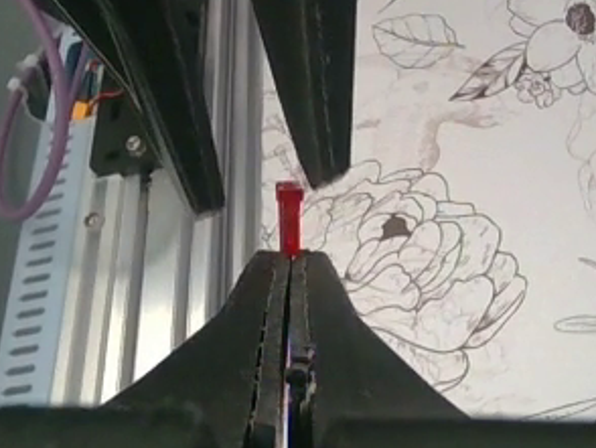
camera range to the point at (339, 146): 5.6in
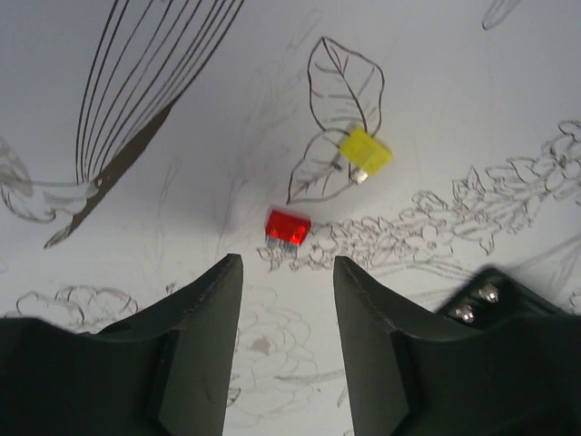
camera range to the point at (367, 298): 3.7in
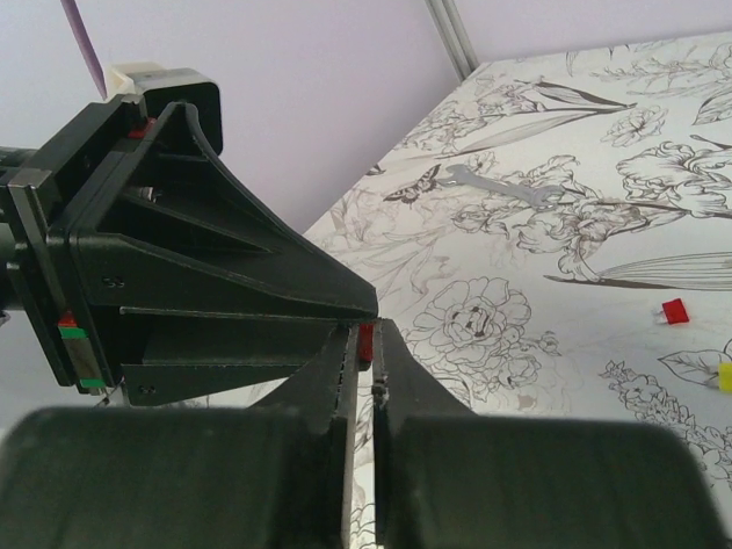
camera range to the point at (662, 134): 17.1in
